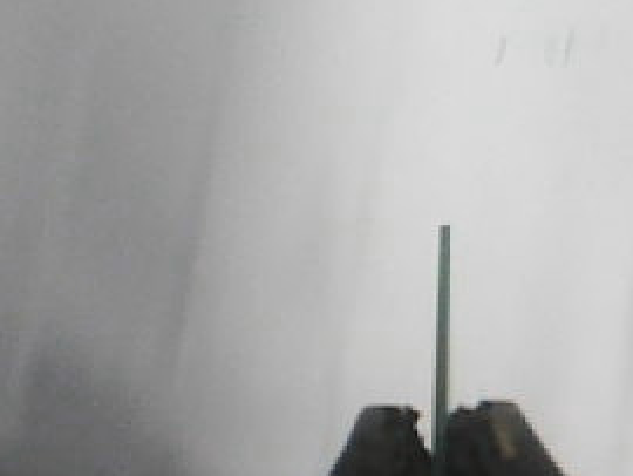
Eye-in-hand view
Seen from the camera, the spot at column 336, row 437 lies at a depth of 281mm.
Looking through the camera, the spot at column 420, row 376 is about 280mm away.
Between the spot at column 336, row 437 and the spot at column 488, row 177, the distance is 74mm.
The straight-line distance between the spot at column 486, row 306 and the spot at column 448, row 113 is 49mm.
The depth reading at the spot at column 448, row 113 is 285mm.
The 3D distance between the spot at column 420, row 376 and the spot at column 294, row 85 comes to 79mm.
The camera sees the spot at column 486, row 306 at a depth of 279mm.
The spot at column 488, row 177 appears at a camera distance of 282mm.
